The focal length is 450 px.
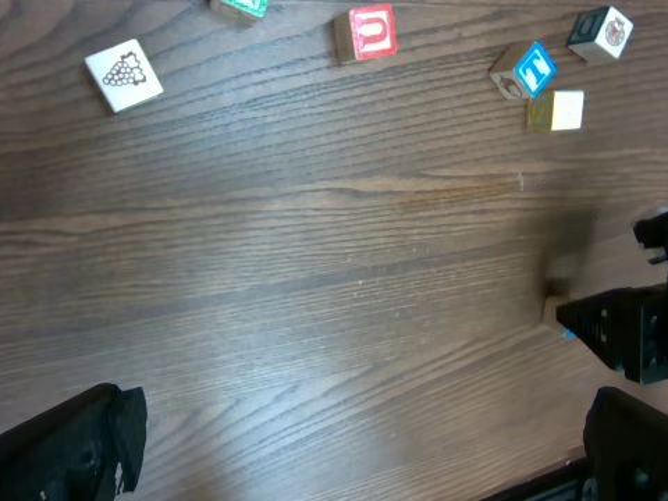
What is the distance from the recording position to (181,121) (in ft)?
0.969

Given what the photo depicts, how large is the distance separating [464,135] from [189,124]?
0.696 feet

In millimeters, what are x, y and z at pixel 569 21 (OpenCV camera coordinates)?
(198, -192, 371)

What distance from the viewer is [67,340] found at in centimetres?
30.8

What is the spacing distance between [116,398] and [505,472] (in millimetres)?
519

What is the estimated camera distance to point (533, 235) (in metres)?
0.418

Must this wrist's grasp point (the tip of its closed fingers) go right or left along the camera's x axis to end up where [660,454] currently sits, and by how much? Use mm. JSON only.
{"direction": "right", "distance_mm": 51}

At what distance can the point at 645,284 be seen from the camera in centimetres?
49.1

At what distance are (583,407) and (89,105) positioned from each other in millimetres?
566

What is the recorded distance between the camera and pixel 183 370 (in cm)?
34.0

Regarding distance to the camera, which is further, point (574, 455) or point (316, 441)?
point (574, 455)

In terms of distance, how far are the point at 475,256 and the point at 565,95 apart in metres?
0.150

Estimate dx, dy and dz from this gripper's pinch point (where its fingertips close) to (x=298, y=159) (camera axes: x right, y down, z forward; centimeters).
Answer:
(-2.7, -9.9, 23.2)

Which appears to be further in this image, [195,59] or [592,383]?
[592,383]

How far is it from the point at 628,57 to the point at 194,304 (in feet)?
1.420

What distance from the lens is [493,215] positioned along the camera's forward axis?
39.7 cm

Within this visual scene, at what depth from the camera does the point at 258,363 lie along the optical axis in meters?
0.359

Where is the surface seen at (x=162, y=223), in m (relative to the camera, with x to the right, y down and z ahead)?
(-0.116, -0.018, 0.308)

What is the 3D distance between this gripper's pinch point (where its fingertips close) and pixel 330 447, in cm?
34.2

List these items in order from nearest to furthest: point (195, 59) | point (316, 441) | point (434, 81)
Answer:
1. point (195, 59)
2. point (434, 81)
3. point (316, 441)

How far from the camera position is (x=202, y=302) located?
0.331 meters

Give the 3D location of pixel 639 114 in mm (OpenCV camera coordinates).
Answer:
(293, -130, 422)

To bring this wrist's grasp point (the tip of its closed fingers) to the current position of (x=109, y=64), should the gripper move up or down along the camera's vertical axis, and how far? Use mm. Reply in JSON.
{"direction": "up", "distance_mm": 135}

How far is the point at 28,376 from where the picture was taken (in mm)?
305

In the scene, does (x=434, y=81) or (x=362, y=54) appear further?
(x=434, y=81)

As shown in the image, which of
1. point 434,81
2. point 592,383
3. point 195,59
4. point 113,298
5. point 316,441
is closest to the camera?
point 195,59

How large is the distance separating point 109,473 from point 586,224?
1.513 ft
